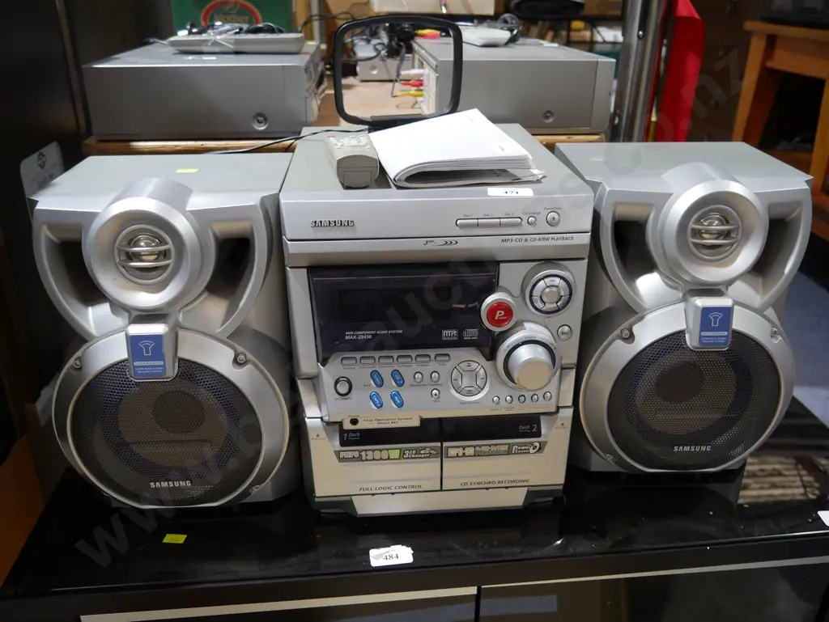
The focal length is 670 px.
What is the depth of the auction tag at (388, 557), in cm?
63.7
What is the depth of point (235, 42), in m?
1.042
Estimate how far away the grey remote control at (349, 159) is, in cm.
65.6
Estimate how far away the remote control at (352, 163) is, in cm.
65.6
